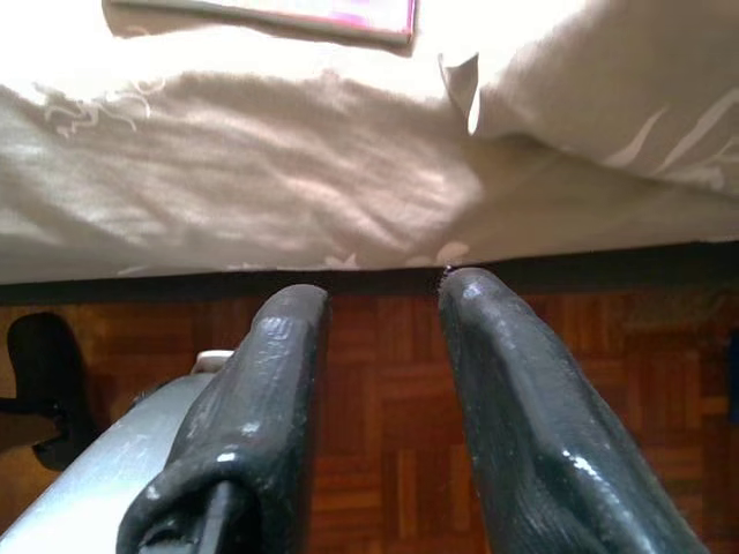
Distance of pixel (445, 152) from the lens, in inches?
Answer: ~9.5 inches
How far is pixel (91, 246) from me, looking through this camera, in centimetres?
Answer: ~25.7 centimetres
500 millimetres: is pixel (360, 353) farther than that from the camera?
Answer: yes
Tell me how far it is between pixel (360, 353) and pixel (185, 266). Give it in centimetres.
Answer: ~47.8 centimetres
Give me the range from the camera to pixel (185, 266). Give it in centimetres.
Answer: ~27.0 centimetres
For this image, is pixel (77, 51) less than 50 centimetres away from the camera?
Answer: yes
